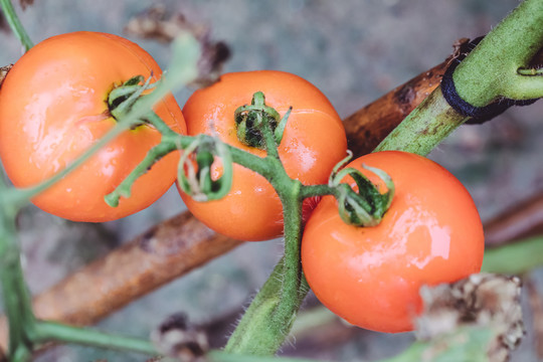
Prompt: Would a 5 centimetres slot accommodate the green calyx near column 362, row 198 widthwise?
A. Yes B. No
Response: A.

Prompt: Would the tomato near column 392, row 245 go between two walls 9 centimetres apart?
A. No B. Yes
Response: B.

Prompt: What is the Euclidean distance between the tomato near column 392, row 245 and the green calyx near column 362, row 198? (Unit: cm)
Response: 1.8 centimetres.

Prompt: From the camera, how far is the tomato near column 392, row 245?
A. 13.6 centimetres B. 19.3 centimetres C. 27.4 centimetres
Response: C.

